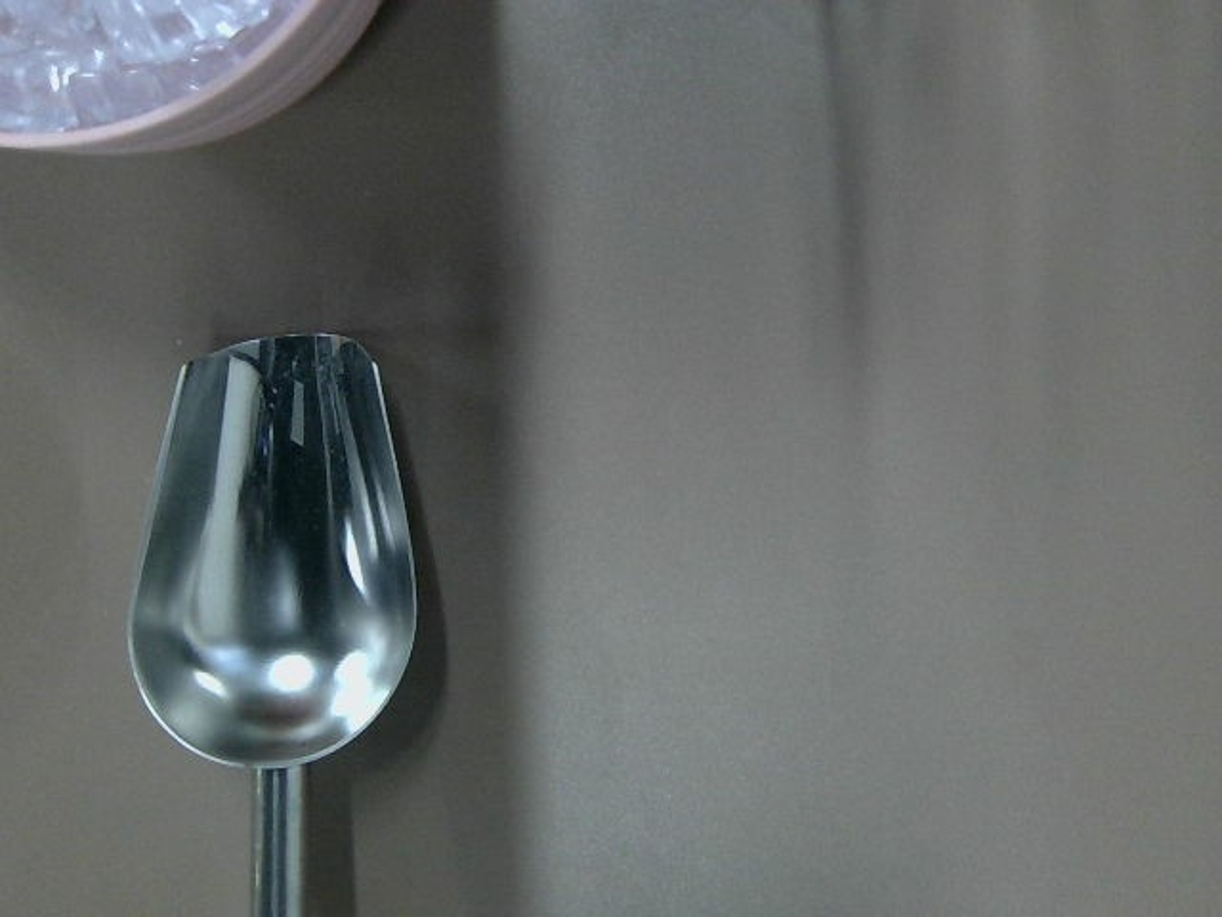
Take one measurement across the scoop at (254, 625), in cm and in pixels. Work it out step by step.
Physical span: about 9.5 cm
Endpoints: (130, 625), (413, 625)
Apparent span = 413 - 130 = 283 px
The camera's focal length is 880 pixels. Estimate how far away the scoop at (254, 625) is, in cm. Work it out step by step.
Distance from the camera = focal length * physical span / apparent span = 880 * 9.5 / 283 = 29.5 cm
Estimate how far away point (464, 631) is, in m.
0.333
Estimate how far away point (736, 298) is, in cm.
32.1
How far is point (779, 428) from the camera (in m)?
0.324
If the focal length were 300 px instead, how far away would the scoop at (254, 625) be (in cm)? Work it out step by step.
Distance from the camera = focal length * physical span / apparent span = 300 * 9.5 / 283 = 10.1 cm
